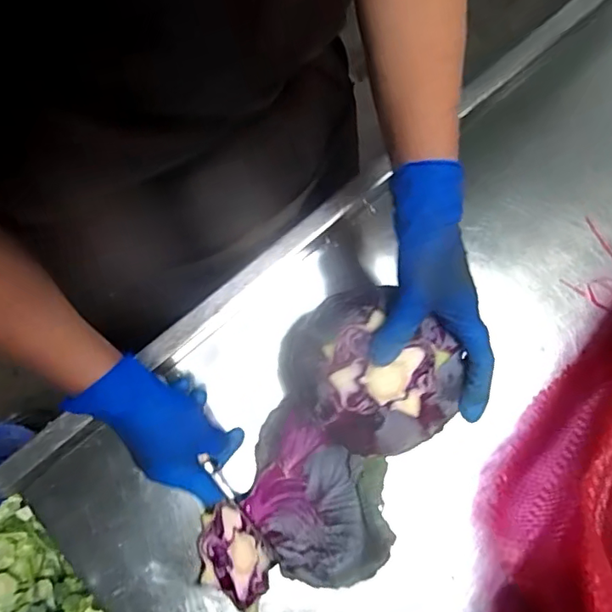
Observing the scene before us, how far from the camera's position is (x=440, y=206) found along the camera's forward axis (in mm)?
380

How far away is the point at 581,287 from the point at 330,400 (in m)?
0.315

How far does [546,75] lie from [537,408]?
37.2 cm

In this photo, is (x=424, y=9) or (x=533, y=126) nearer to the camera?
(x=424, y=9)

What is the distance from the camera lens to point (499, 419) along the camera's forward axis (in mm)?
541

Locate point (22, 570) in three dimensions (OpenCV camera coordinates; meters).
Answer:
(-0.459, 0.427, 0.854)

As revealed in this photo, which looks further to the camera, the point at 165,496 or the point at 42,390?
the point at 42,390

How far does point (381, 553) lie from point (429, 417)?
136 mm

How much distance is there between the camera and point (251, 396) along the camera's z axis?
696 millimetres

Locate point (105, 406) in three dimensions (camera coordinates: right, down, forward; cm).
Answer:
(-15.4, 7.6, 40.2)

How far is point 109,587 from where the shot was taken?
18.82 inches

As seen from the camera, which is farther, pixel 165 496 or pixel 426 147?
pixel 165 496

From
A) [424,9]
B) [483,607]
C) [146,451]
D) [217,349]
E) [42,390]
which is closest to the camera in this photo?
[424,9]

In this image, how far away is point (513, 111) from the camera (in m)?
0.578

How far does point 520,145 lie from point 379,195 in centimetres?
17.1

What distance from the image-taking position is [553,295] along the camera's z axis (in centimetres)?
54.5

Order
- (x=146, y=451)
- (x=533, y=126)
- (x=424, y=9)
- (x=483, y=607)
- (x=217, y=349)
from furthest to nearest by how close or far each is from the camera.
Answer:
(x=217, y=349)
(x=533, y=126)
(x=483, y=607)
(x=146, y=451)
(x=424, y=9)

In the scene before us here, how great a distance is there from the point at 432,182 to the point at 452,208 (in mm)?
24

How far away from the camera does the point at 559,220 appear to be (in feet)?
1.816

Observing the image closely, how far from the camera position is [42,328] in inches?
14.21

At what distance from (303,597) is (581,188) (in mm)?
497

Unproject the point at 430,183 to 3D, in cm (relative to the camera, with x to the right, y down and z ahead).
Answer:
(9.1, -8.9, 38.0)

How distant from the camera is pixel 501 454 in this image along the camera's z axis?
1.741 ft
